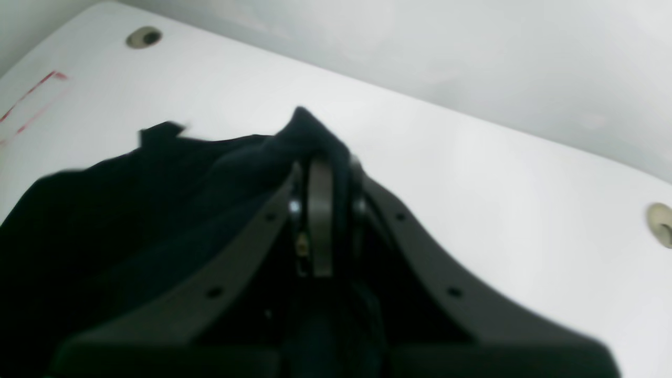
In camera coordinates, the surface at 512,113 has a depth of 44.5 centimetres.
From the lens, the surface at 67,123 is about 43.6 centimetres away.
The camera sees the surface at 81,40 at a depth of 55.3 centimetres.
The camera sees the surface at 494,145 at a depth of 42.3 centimetres.
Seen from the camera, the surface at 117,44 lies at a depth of 54.7 centimetres.
